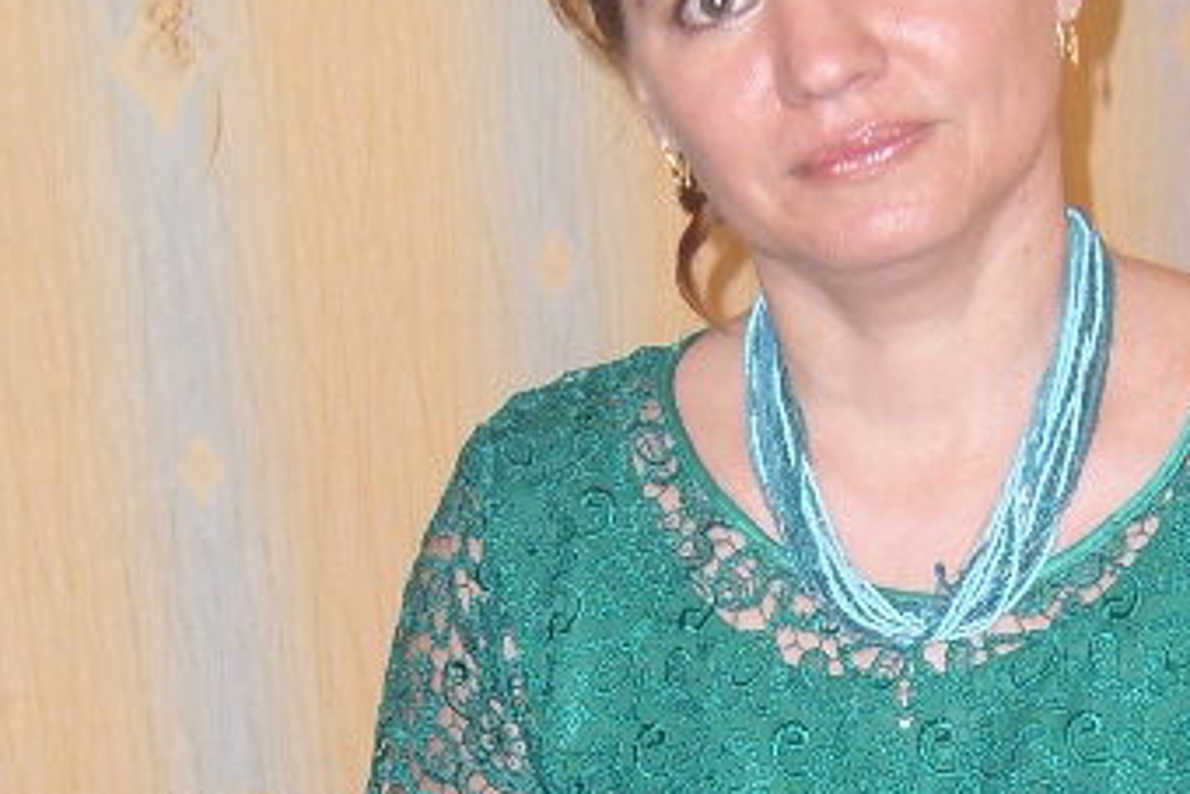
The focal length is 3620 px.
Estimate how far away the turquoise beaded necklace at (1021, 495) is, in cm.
131.0
